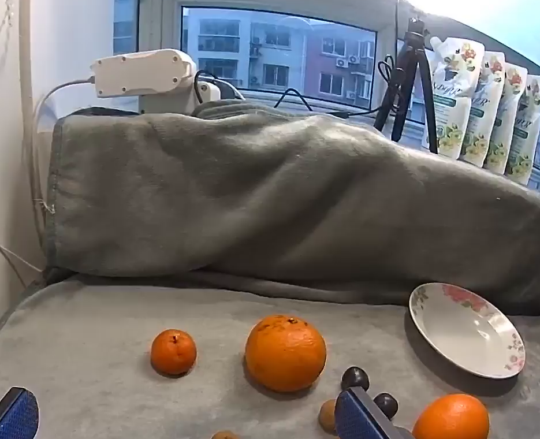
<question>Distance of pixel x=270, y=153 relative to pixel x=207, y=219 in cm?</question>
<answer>9.9</answer>
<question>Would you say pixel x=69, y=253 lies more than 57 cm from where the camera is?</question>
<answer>No.</answer>
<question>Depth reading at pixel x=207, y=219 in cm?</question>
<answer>38.4</answer>
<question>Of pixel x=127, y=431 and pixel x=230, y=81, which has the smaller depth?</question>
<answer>pixel x=127, y=431</answer>
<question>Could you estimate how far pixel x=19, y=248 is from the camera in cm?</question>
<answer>35.0</answer>
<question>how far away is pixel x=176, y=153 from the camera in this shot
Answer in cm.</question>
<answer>37.3</answer>
